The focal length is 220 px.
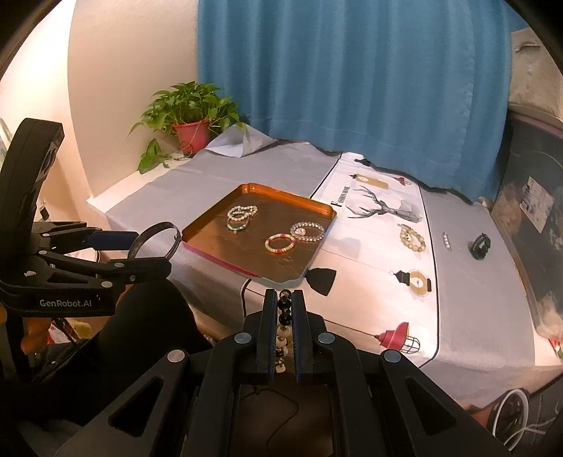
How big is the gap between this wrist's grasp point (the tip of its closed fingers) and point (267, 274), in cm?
22.3

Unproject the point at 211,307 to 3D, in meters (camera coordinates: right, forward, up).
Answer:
(-0.142, 0.403, -0.139)

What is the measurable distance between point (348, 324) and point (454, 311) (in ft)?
0.716

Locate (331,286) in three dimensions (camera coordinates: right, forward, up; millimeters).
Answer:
(78, 335, -77)

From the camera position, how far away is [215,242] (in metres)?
0.405

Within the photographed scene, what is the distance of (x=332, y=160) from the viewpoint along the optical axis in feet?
2.497

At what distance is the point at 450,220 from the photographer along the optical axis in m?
0.507

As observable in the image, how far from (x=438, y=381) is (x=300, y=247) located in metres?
0.384

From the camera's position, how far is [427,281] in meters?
0.339

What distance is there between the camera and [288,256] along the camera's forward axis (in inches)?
14.99

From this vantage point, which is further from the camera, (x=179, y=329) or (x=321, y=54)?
(x=321, y=54)

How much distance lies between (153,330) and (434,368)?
47.3 cm

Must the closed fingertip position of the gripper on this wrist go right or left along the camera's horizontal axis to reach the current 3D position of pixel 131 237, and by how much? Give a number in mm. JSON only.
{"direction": "left", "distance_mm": 153}

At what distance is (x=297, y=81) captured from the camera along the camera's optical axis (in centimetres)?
66.8

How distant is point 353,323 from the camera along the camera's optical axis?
284 mm

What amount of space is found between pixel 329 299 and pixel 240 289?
0.138 metres

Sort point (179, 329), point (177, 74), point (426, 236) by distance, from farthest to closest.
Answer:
point (177, 74), point (426, 236), point (179, 329)

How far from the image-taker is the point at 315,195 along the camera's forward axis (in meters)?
0.550

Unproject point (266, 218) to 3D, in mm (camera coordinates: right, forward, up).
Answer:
(-34, 467, 43)

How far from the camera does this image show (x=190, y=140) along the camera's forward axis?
2.316ft

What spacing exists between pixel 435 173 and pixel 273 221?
582 millimetres

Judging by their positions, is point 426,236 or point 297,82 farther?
point 297,82

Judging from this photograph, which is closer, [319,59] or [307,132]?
[319,59]

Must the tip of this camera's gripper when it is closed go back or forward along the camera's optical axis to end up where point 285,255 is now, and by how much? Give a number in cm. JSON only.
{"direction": "forward", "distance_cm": 25.5}

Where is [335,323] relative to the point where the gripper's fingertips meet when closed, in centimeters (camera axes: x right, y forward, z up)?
(7.5, 15.7, -8.5)

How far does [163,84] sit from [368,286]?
988 mm

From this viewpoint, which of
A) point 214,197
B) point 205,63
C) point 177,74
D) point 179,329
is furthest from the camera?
point 205,63
